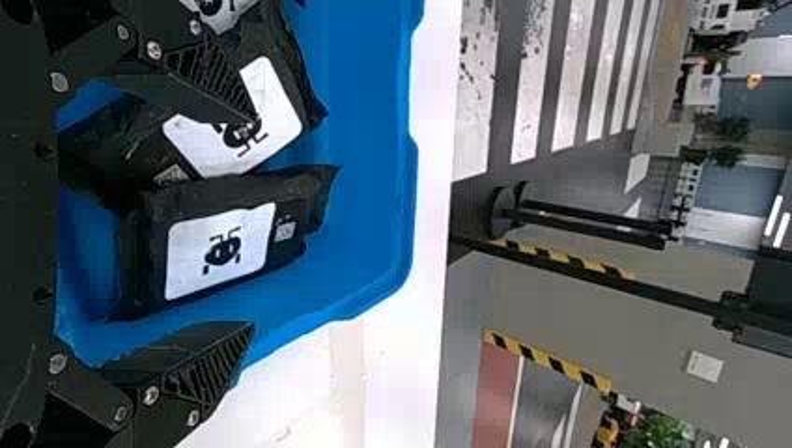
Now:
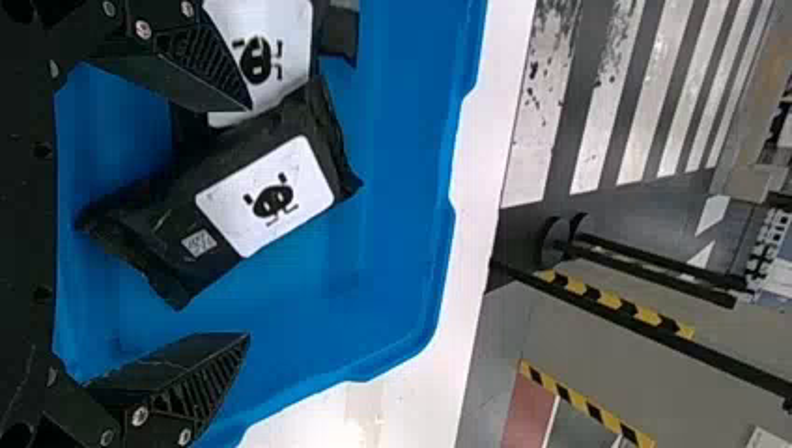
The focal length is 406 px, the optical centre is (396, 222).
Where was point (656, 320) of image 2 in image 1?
[601, 269]
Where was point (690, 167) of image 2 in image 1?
[613, 129]
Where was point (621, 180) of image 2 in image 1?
[555, 146]
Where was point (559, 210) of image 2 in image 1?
[503, 179]
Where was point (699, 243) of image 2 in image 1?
[629, 200]
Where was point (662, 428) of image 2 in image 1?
[616, 368]
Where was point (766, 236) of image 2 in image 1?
[683, 187]
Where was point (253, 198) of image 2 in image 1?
[220, 132]
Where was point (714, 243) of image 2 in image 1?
[641, 199]
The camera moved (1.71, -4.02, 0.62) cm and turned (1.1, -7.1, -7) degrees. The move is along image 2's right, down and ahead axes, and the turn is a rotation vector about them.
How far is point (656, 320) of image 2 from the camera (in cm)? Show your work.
Match in image 1: (601, 269)
Lens distortion: small
Without the rotation = (601, 269) rotated by (-1.1, 7.1, 7) degrees = (661, 311)
Parallax in y = 311 - 320 = -9 px, too small to triangulate
Depth ≈ 204.2 cm
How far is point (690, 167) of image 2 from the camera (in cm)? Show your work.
Match in image 1: (613, 129)
Lens distortion: small
Without the rotation = (613, 129) rotated by (-1.1, 7.1, 7) degrees = (692, 162)
Parallax in y = 162 - 167 = -5 px, too small to triangulate
Depth ≈ 426.0 cm
